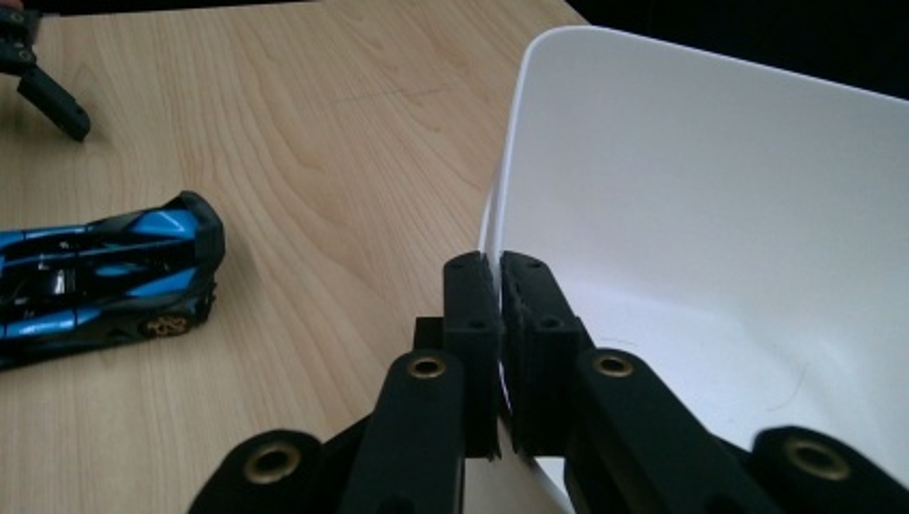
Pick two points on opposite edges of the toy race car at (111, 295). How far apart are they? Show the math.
Actual size ≈ 6.1 cm
Edge pixels: (97, 221), (120, 343)
Apparent size = √((120 − 97)² + (343 − 221)²) = 124 px
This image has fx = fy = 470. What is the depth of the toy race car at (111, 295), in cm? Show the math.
Distance = focal length × actual size ÷ apparent size = 470 × 6.1 ÷ 124 = 23.1 cm
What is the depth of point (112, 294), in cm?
21.1
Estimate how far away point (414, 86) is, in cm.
38.6
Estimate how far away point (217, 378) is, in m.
0.223
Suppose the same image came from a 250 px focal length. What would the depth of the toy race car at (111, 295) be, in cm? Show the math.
Distance = focal length × actual size ÷ apparent size = 250 × 6.1 ÷ 124 = 12.3 cm
